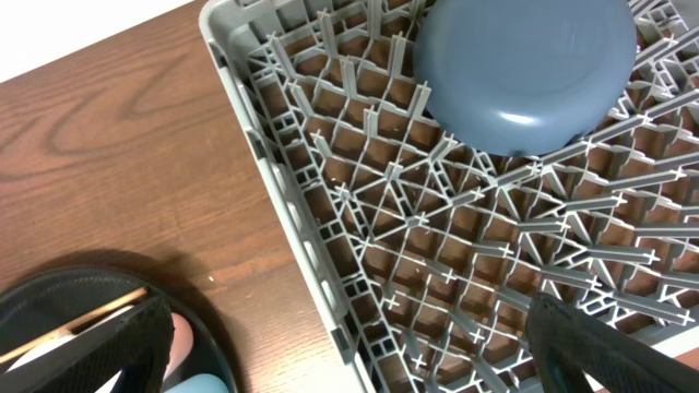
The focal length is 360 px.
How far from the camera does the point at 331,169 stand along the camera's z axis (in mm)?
404

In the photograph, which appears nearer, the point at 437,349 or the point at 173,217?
the point at 437,349

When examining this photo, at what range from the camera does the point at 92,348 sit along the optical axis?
66mm

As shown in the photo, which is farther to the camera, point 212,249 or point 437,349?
point 212,249

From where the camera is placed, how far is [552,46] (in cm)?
30.5

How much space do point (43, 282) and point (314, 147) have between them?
347mm

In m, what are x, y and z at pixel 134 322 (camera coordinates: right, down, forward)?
(-0.047, 0.028, 0.078)

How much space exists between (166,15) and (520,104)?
0.432 meters

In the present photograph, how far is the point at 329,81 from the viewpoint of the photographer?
0.415 meters

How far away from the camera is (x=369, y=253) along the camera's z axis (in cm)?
39.3

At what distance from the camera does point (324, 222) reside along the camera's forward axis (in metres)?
0.394

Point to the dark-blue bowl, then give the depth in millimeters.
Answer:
(524,66), 307 millimeters

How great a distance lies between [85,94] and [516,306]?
1.837ft

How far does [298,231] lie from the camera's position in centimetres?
31.1

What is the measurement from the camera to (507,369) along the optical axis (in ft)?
1.177

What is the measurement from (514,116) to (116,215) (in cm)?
45.1

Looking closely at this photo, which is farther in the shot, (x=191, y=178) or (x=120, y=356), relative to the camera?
(x=191, y=178)

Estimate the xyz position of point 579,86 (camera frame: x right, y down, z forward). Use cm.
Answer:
(20.0, -9.3, 30.2)
